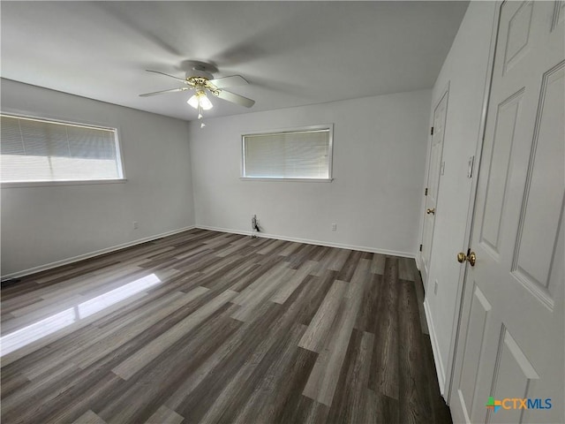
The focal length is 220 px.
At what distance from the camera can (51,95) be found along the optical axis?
3006mm

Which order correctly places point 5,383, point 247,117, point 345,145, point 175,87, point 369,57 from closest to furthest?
point 5,383 < point 369,57 < point 175,87 < point 345,145 < point 247,117

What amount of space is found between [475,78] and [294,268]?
2.57 meters

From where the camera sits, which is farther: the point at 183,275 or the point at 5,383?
the point at 183,275

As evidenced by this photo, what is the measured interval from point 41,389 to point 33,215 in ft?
8.50

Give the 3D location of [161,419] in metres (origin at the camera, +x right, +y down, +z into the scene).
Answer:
(-0.67, 1.15, 1.25)

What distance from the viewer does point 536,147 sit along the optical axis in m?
0.64

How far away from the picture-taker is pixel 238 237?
4621 millimetres

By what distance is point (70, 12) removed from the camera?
156 cm

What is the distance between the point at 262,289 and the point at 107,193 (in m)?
3.12

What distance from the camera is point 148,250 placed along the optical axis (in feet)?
12.8

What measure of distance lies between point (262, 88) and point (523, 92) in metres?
2.77

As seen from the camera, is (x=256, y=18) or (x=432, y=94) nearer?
(x=256, y=18)

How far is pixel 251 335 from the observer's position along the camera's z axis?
6.16 ft

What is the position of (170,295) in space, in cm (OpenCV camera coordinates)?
(-123, 92, 247)

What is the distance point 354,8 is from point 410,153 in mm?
2240

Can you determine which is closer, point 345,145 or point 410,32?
point 410,32

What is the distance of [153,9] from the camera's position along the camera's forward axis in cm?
153

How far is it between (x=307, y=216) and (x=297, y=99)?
1939 millimetres

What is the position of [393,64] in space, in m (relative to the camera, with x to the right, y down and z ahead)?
(1.15, -1.52, 2.32)

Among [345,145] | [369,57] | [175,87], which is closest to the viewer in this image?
[369,57]

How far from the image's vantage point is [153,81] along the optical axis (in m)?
2.74

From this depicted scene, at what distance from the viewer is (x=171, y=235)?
4758 mm
